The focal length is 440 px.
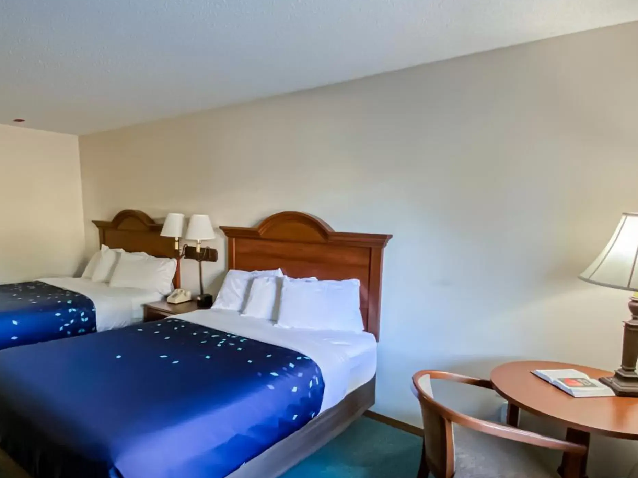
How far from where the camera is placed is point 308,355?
2.42 meters

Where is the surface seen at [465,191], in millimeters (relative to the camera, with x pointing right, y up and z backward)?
(838, 259, -2700)

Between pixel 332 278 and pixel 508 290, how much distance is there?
1.15m

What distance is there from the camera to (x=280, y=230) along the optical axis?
341 centimetres

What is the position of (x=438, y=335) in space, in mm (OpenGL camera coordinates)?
(729, -615, -2784)

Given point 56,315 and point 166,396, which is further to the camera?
point 56,315

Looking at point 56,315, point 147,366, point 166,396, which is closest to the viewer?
point 166,396

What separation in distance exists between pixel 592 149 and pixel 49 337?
369 cm

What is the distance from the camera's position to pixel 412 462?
2.50 meters

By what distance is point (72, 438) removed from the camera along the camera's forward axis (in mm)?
1488

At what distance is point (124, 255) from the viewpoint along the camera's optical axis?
4351 mm

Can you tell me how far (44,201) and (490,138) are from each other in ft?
15.5

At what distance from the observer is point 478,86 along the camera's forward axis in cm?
265

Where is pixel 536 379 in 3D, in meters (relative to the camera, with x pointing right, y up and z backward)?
(0.99, -0.66, -2.07)

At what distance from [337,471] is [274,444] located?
20.8 inches

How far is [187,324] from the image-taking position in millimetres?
2886

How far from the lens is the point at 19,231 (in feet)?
15.4

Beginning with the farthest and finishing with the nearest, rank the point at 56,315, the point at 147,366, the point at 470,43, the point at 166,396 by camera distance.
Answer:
1. the point at 56,315
2. the point at 470,43
3. the point at 147,366
4. the point at 166,396

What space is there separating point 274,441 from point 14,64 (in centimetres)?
268

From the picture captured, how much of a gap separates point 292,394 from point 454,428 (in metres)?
0.75

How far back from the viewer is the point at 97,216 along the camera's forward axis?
5118 mm

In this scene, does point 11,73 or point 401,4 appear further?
point 11,73
